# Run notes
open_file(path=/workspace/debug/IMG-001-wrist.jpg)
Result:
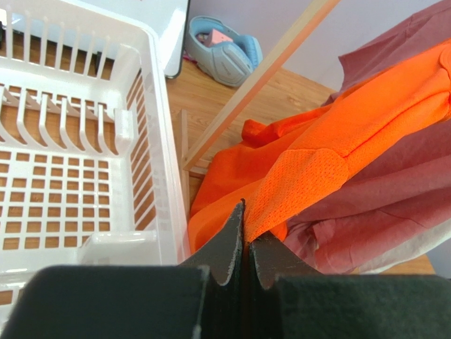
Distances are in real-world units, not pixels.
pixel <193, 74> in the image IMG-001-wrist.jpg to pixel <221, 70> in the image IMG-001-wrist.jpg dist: 2.6 inches
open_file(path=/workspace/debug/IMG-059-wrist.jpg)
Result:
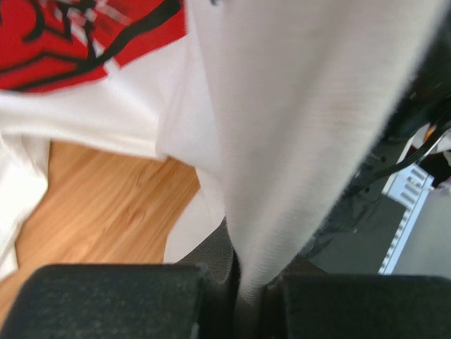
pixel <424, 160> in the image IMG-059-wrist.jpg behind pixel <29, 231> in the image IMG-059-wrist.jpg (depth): 2.5 inches
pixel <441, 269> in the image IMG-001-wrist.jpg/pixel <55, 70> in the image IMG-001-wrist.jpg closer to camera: pixel <55, 70> in the image IMG-001-wrist.jpg
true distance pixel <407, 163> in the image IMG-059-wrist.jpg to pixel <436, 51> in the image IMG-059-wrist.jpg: 3.9 inches
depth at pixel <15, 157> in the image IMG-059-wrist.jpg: 10.2 inches
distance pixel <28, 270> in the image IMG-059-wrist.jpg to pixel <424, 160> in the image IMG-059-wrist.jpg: 15.6 inches
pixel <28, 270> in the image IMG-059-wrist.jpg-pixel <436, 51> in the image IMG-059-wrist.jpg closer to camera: pixel <436, 51> in the image IMG-059-wrist.jpg
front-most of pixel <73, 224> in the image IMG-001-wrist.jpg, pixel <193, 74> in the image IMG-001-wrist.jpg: pixel <73, 224> in the image IMG-001-wrist.jpg
